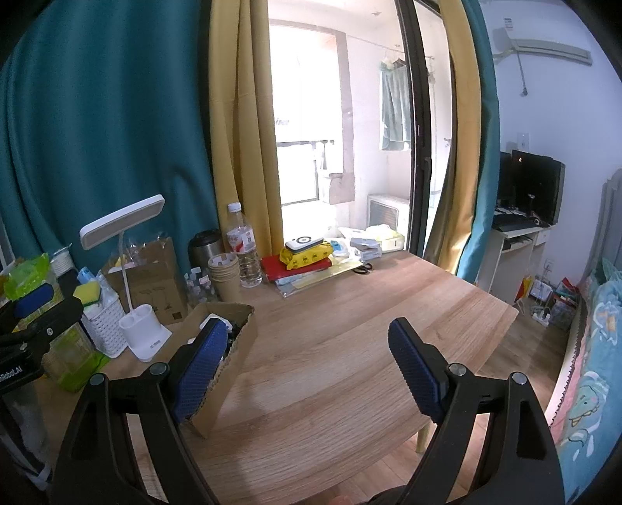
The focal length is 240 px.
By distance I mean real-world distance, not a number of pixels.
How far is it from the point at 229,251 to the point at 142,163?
13.04 inches

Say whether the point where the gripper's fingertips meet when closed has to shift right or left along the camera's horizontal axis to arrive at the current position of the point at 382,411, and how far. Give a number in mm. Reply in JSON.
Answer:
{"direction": "right", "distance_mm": 110}

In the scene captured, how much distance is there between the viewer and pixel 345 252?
2.328 ft

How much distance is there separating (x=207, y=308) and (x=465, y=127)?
4.009 ft

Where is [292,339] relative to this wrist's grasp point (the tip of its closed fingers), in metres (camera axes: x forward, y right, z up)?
(0.322, -0.030, -0.131)

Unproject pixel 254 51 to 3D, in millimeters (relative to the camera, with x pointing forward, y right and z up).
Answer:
(420, -129, 495)

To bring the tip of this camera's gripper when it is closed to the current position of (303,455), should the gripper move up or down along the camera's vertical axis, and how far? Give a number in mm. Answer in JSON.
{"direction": "down", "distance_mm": 232}

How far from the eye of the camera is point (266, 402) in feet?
1.053

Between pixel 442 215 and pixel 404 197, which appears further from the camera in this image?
pixel 404 197

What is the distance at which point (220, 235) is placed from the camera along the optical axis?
0.575 meters

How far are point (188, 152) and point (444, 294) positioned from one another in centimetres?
69.6

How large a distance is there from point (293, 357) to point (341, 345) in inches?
3.66

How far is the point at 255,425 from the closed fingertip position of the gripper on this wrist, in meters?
0.276

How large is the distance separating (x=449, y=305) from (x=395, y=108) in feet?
5.825

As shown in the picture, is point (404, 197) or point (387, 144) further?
point (404, 197)

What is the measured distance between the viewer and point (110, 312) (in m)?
0.372

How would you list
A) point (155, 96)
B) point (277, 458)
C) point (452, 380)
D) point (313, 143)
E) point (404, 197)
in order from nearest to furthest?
point (452, 380), point (277, 458), point (155, 96), point (313, 143), point (404, 197)

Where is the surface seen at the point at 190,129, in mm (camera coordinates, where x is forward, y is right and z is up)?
(450, -267, 284)

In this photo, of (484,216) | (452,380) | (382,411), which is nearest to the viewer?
(452,380)

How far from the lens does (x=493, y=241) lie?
0.915 meters

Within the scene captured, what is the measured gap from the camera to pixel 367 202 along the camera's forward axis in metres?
2.493

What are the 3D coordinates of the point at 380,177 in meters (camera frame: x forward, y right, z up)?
(2.318, 0.751, 0.787)

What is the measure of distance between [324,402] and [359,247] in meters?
0.467

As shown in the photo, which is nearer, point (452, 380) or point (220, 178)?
point (452, 380)

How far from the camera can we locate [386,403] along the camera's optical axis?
0.300 m

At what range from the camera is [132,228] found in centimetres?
48.6

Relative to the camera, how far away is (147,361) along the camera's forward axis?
1.227 ft
